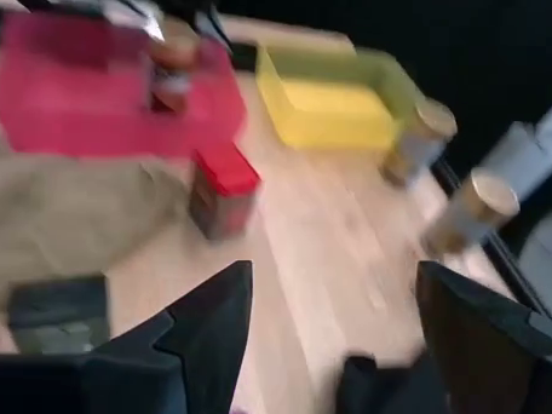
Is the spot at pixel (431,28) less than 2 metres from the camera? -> yes
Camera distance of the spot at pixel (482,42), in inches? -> It's 57.7 inches away.
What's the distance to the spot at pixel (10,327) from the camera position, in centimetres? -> Its depth is about 24.2 centimetres.
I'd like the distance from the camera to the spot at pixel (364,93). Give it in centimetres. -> It's roughly 71.8 centimetres from the lens.
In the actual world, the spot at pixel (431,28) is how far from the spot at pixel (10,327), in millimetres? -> That's roughly 1513 millimetres.
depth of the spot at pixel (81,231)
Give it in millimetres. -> Roughly 352 millimetres from the viewpoint.
